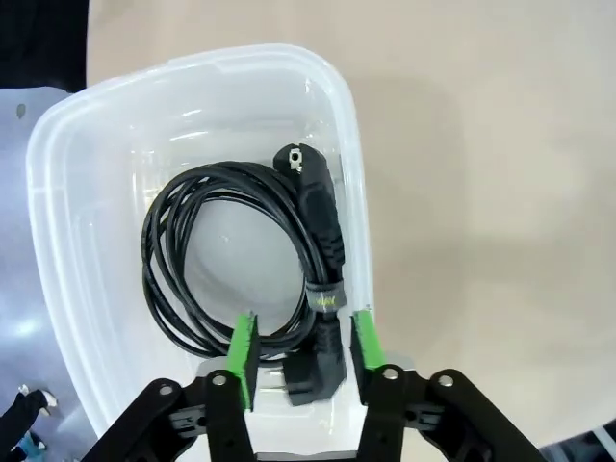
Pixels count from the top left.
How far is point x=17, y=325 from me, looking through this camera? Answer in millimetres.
1457
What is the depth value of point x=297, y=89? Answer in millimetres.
175
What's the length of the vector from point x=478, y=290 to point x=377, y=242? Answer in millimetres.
98
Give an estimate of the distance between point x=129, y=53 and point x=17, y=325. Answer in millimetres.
2034
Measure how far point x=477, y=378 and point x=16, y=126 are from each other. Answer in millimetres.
1919
